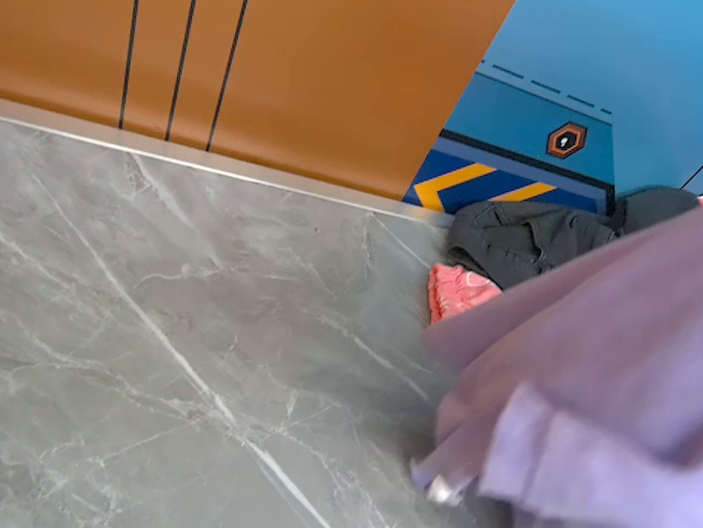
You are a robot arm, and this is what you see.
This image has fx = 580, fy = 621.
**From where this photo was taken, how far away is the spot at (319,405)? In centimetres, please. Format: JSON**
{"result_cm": 43}

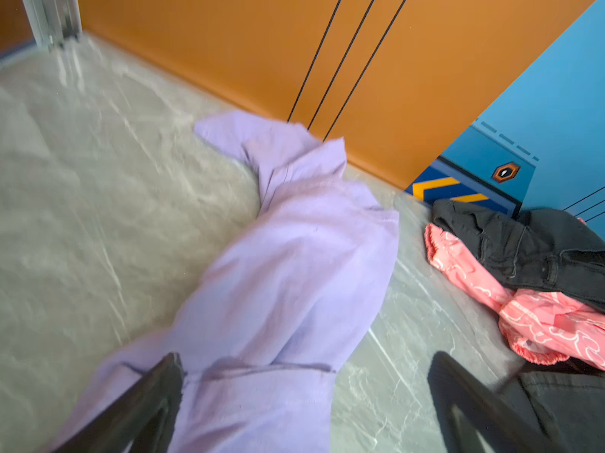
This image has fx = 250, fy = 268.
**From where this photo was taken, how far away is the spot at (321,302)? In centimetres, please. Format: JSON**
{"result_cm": 24}

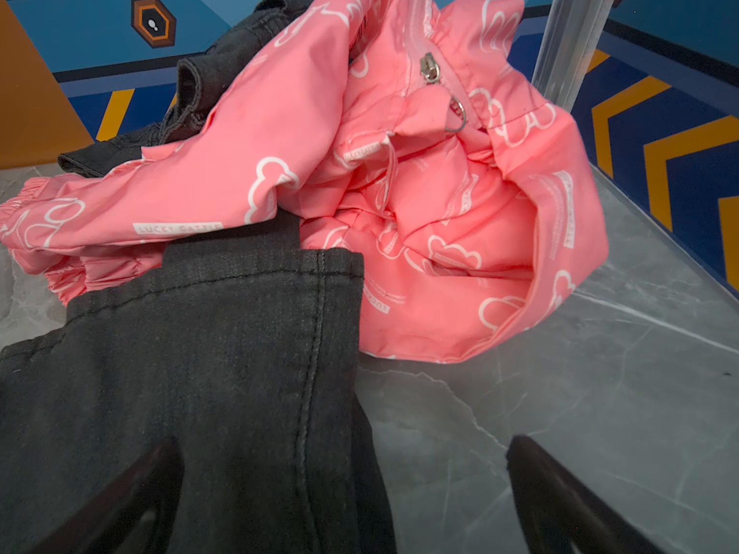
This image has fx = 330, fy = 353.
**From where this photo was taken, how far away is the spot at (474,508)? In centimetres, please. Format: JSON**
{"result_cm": 15}

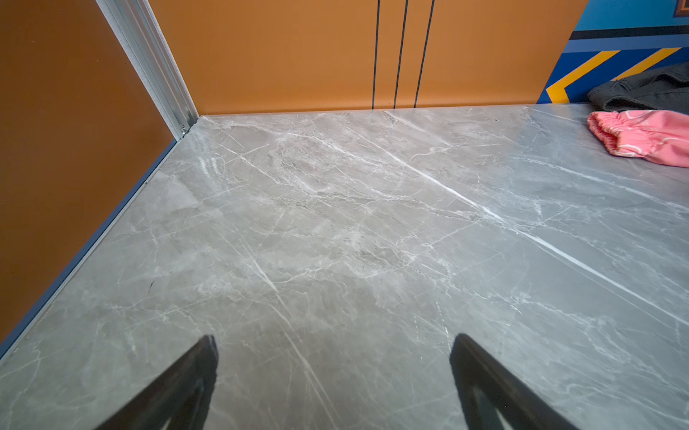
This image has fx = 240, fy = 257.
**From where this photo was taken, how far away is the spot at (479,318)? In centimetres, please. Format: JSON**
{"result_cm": 17}

